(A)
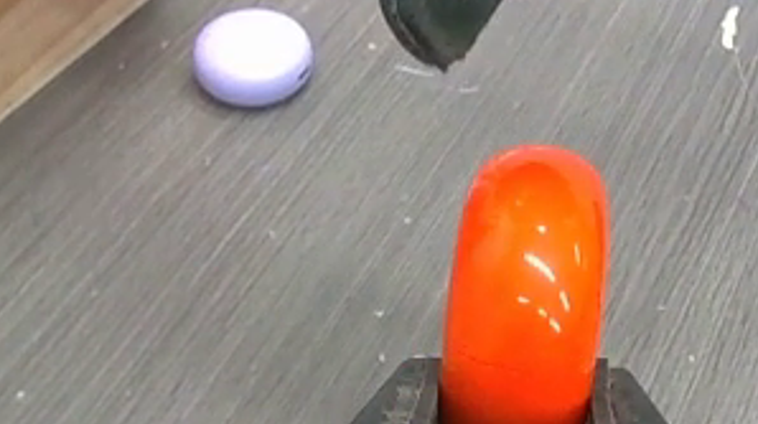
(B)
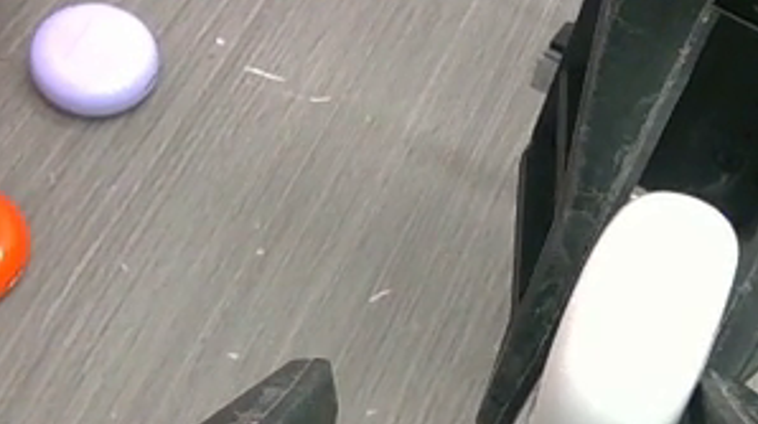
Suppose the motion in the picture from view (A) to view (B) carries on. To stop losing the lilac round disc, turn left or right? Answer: Left.
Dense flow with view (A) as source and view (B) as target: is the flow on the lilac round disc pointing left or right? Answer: Left.
